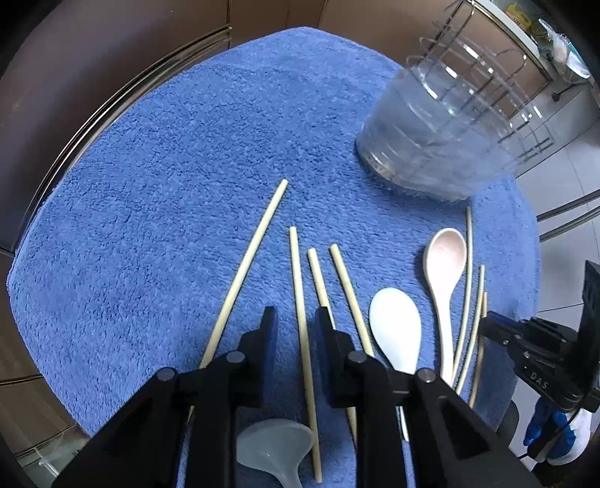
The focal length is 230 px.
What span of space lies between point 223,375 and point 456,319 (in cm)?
19.2

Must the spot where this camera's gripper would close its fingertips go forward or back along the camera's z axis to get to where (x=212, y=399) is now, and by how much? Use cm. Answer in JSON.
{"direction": "back", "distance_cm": 7.5}

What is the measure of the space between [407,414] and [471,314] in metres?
0.16

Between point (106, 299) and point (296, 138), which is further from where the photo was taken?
point (296, 138)

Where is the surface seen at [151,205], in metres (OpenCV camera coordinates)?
(-0.103, -0.034, 0.137)

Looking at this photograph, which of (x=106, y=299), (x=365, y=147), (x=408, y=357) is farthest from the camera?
(x=365, y=147)

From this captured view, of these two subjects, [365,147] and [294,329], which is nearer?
[294,329]

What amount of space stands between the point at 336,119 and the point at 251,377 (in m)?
0.21

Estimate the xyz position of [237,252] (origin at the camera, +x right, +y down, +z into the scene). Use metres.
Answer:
(-0.037, 0.000, 0.142)

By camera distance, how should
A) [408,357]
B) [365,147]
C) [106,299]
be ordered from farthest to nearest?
[365,147] → [408,357] → [106,299]

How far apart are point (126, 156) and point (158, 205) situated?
65 mm

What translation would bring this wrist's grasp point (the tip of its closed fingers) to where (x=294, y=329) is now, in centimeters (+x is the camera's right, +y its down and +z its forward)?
(-0.1, 1.3, 0.7)

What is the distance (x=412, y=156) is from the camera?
139 mm

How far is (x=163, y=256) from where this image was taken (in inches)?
5.19

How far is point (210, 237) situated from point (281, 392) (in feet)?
0.36

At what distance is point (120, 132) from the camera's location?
14.4cm

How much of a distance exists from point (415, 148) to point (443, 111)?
38mm

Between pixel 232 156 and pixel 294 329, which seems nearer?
pixel 294 329

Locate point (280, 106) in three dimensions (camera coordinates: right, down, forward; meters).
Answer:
(-0.015, -0.134, 0.180)

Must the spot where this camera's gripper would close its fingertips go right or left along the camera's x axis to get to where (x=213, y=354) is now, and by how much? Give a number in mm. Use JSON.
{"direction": "left", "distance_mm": 49}

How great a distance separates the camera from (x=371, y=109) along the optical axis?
0.20 meters

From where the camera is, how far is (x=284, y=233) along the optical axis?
15.1cm

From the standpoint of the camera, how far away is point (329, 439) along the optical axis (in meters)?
0.12

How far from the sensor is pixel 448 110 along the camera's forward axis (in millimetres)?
92

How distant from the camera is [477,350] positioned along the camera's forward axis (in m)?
0.16

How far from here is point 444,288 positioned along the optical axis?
0.509 feet

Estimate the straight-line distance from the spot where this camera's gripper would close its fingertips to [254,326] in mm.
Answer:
27
